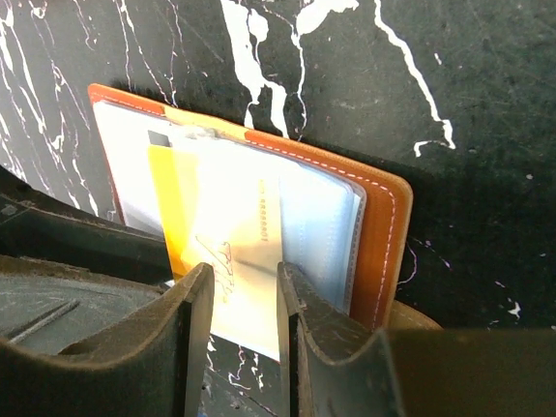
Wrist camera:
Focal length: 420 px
### Give me the depth of the surface at (398, 372). Measure in centimetres.
about 3.5 cm

### Camera distance of the surface at (519, 291), in centimetres?
about 10.1 cm

### How far does the camera sit from the surface at (139, 36), in centimetres?
about 16.1 cm

### how about the surface at (234, 404), is it farther than 48 cm from the camera
Write 1 for yes and 0 for no.
0

### please estimate depth for the surface at (351, 109)
Measure in centimetres.
about 11.3 cm

